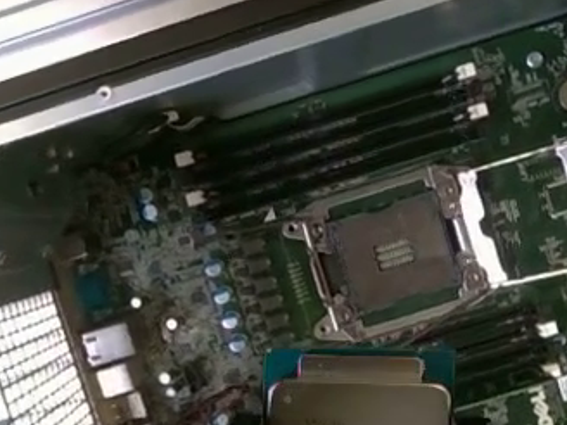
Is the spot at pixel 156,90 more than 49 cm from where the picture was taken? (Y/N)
N.
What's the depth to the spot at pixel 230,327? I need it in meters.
0.354 m.
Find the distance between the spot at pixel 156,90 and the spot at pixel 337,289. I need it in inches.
6.9 in.
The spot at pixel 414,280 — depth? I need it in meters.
0.353 m.
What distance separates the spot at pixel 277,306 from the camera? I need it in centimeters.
35.4 cm.
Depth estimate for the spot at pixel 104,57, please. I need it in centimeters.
21.2 cm.
